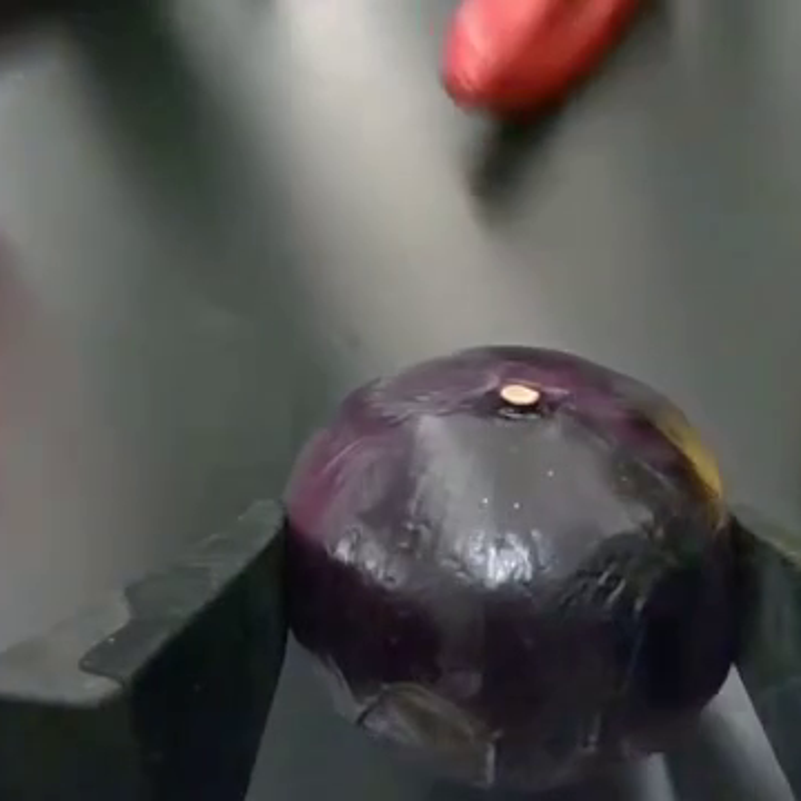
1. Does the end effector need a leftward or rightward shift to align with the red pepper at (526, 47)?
right
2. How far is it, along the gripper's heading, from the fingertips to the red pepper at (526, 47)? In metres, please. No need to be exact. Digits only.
0.15
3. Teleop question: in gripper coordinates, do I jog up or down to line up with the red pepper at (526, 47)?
up
